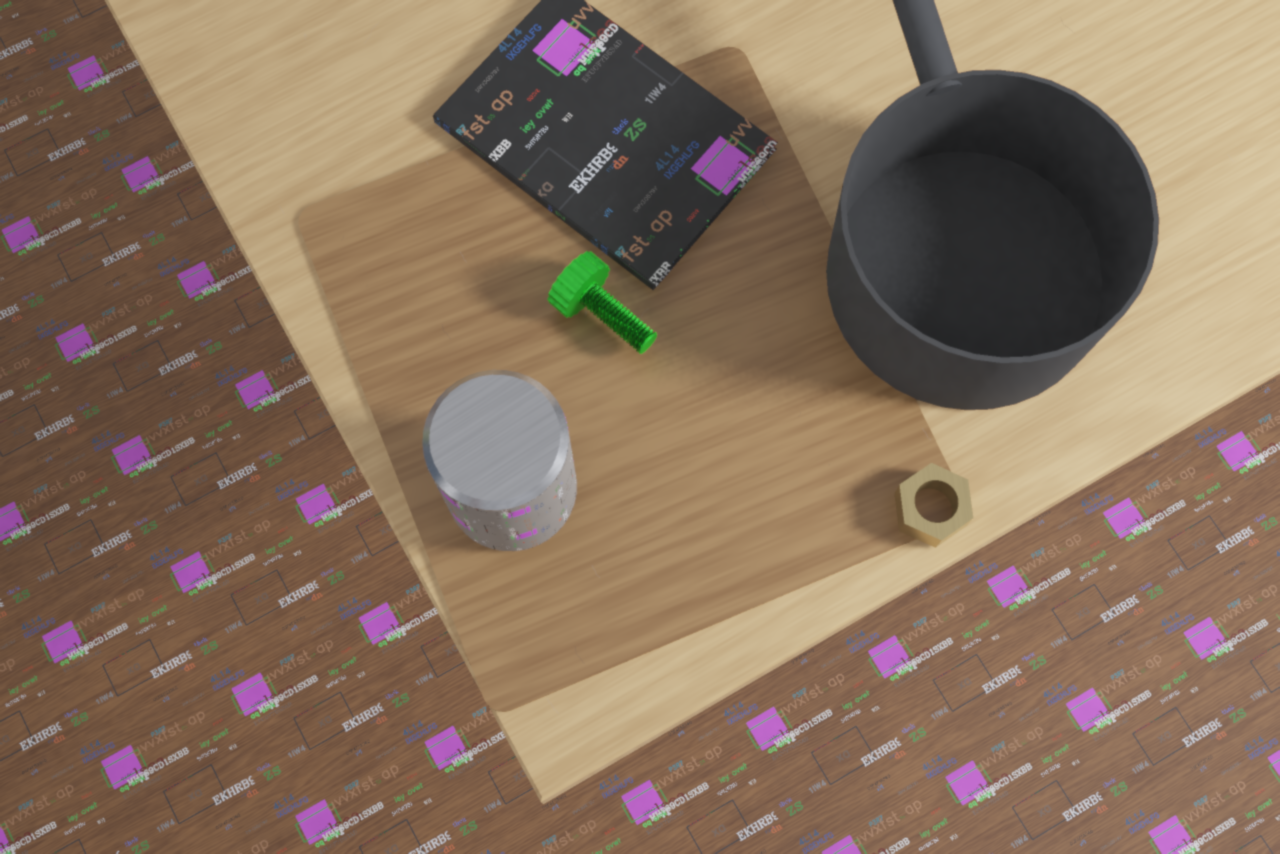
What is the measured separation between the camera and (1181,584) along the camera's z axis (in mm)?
1733

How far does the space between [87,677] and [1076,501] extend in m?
1.088

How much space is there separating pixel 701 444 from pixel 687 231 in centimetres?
12.8

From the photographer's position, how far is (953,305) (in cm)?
93.6

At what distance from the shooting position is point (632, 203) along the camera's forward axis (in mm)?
948

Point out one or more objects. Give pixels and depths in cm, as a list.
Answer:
- pot (986,230): 94.9 cm
- bolt (591,295): 91.6 cm

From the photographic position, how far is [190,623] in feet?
5.654

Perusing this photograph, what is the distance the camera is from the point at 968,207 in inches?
37.53

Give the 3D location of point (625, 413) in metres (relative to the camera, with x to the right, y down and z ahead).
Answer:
(-0.008, -0.008, 0.923)

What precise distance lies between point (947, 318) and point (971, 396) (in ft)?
0.200

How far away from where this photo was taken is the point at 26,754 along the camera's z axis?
5.530ft

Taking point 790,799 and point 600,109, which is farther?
point 790,799

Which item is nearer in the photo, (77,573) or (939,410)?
(939,410)

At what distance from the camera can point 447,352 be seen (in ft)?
3.061

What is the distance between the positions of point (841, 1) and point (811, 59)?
45 millimetres

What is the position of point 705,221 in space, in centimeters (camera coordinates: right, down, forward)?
(3.9, -12.2, 94.5)

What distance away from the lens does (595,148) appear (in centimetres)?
95.8

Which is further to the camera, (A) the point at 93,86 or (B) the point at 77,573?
(A) the point at 93,86
